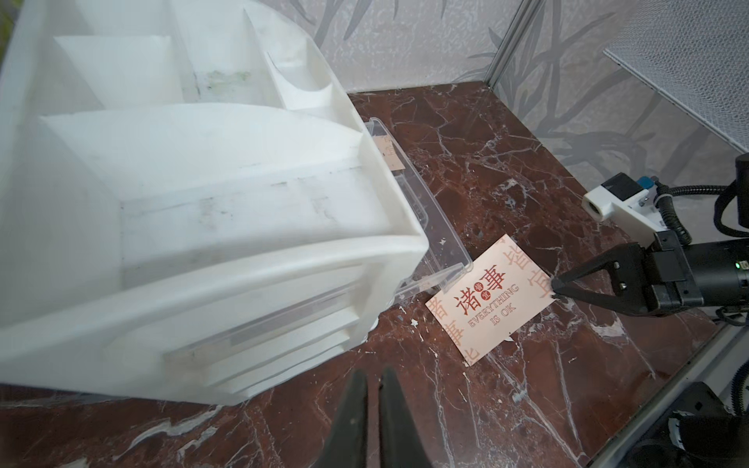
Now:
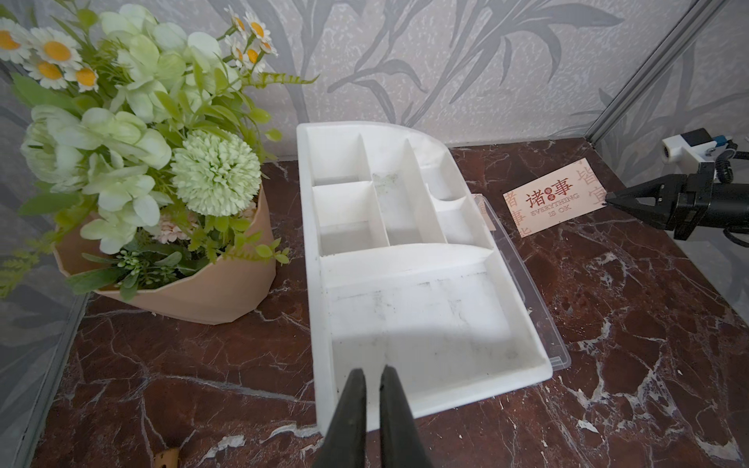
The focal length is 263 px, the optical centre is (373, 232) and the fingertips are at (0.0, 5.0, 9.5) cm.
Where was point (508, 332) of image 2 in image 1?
[387, 222]
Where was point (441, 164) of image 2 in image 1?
[307, 62]
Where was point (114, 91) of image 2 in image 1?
out of view
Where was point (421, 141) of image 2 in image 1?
[268, 18]
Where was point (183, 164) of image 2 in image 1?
out of view
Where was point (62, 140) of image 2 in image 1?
out of view
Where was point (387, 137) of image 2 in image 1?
[216, 8]
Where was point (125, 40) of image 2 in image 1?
out of view
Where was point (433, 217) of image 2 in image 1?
[277, 92]
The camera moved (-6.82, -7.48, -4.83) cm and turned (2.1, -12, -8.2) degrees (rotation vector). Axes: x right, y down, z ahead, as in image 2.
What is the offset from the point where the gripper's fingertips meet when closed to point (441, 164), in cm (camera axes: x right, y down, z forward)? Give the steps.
Match in image 1: (307, 62)
Lens distortion: small
Corrected for the turn = (307, 62) rotated by (-2.1, 12, 8.2) degrees = (387, 75)
Shift in y = 75 - 164 = -89 px
Pixels from centre = 75 - 232 = -157 px
Depth = (focal length * move down - pixels from centre * move ahead) / shift = (263 * (-7.48) - (-157) * (-4.83)) / (-89) = (-1967.24 - 758.31) / (-89) = -2725.55 / (-89) = 30.6 cm
Right of the camera ≈ 8.0 cm
Down from the camera ≈ -7.4 cm
From the fingertips = (right, down, depth) - fingertips = (8.0, -7.4, 30.6) - (0.0, 5.0, 9.5) = (8.0, -12.4, 21.1) cm
Would closing now pinch that exact spot? no
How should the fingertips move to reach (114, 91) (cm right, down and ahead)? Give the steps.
Match in image 1: out of view, so can't triangulate
Depth ≈ 19.7 cm
Right of the camera ≈ -19.5 cm
Down from the camera ≈ -10.0 cm
From the fingertips = (right, down, depth) - fingertips = (-19.5, -10.0, 19.7) - (0.0, 5.0, 9.5) = (-19.5, -15.0, 10.2) cm
Would closing now pinch that exact spot? no
